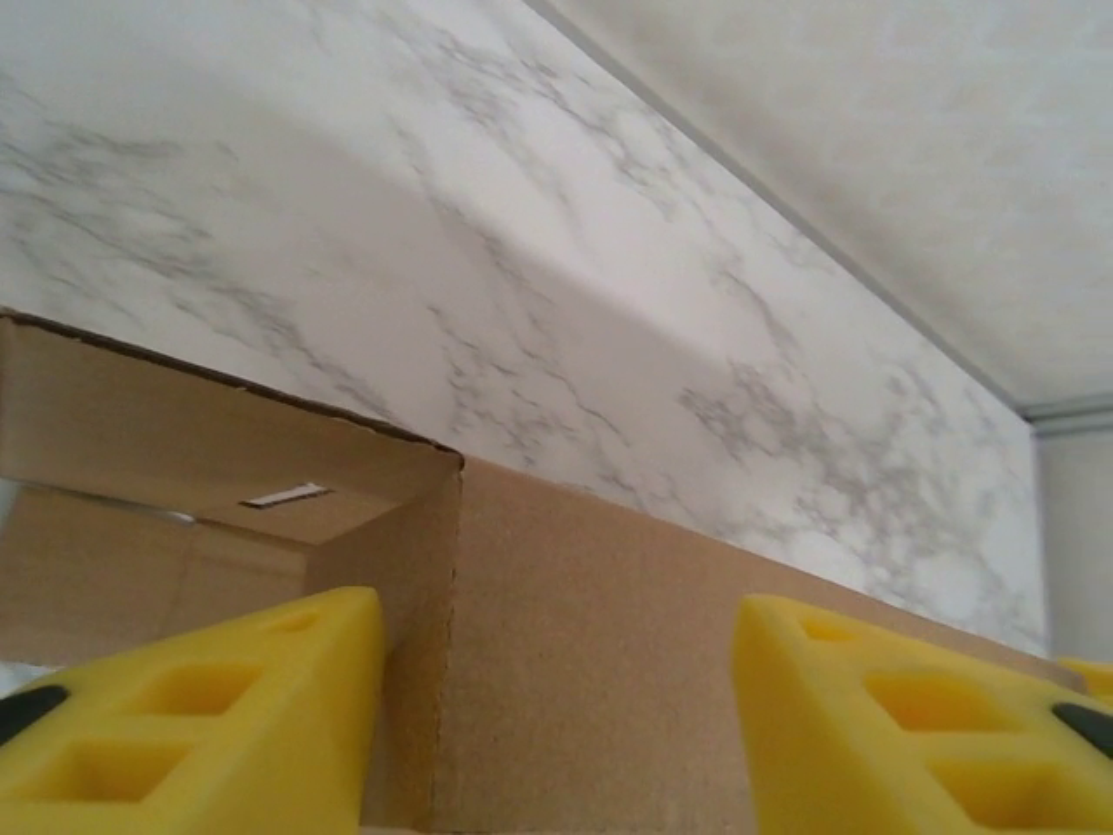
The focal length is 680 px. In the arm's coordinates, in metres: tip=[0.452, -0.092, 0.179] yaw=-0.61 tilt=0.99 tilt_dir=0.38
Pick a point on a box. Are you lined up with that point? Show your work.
Box: pixel (559, 700)
Going straight down, the gripper lands at: (529, 624)
Gap right in the image ≈ 0.004 m
Gap up in the image ≈ -0.011 m
Image right, in the arm's axes = (cos(yaw), sin(yaw)) = (cos(-0.61), sin(-0.61)) = (0.820, -0.573)
Image up, in the arm's axes = (-sin(yaw), cos(yaw)) = (0.573, 0.820)
Move = gap right × image right + gap up × image up = 0.004 × (0.820, -0.573) + (-0.011) × (0.573, 0.820) = (-0.003, -0.011) m
Target = tip + move = (0.452, -0.092) + (-0.003, -0.011) = (0.449, -0.103) m
Distance to move = √((-0.003)² + (-0.011)²) = 0.011 m
Lined up (within 0.02 m)? 0.011 < 0.02, so yes
